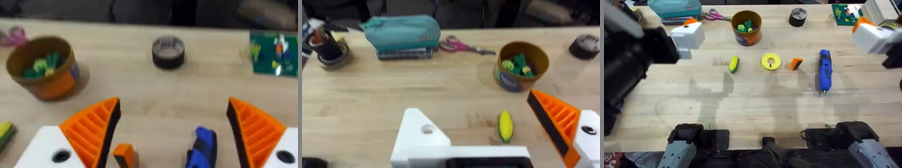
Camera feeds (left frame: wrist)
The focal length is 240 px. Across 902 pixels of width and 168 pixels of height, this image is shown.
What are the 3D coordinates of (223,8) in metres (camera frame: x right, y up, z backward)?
(0.629, 0.641, -1.980)

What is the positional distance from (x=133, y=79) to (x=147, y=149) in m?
0.193

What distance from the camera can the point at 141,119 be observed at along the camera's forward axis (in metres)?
0.537

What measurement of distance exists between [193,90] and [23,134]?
39.5 cm

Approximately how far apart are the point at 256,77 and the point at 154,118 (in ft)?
0.918

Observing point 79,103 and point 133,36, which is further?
point 133,36

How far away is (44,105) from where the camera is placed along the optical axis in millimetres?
581

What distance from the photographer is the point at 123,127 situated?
52.7 cm

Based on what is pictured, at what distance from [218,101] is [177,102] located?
0.317ft

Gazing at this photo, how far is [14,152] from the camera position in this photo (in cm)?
51.5

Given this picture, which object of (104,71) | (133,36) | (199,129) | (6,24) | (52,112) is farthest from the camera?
(6,24)

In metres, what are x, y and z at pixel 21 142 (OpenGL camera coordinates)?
(-0.270, -0.126, -0.526)

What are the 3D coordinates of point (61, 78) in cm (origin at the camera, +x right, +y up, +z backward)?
(-19.0, 1.2, -53.2)

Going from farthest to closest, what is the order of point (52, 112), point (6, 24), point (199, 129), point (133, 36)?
point (6, 24) > point (133, 36) > point (52, 112) > point (199, 129)

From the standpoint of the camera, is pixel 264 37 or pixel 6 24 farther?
pixel 6 24

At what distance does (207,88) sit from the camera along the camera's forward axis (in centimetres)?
57.4

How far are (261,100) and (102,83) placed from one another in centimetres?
38.8

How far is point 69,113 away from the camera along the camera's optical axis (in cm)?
56.1

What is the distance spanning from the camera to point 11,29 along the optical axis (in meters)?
0.762

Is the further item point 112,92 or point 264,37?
point 264,37

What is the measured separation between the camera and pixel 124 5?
2101 millimetres

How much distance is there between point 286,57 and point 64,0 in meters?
2.026

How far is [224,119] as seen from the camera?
519 millimetres
